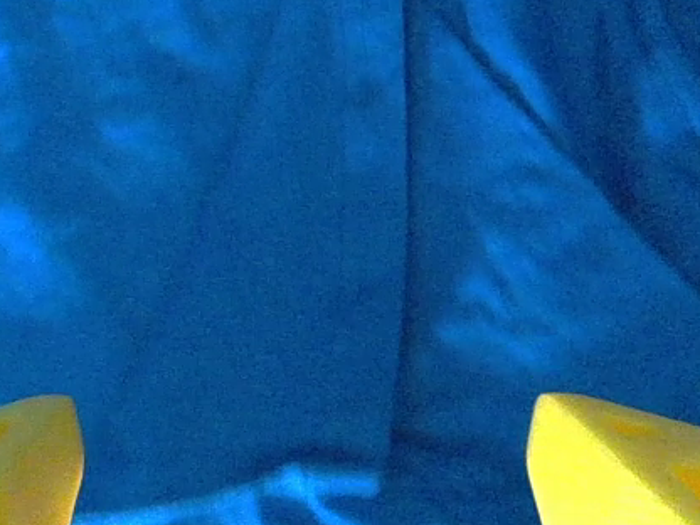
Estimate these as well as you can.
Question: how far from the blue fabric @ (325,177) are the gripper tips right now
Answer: Something like 11.2 centimeters.

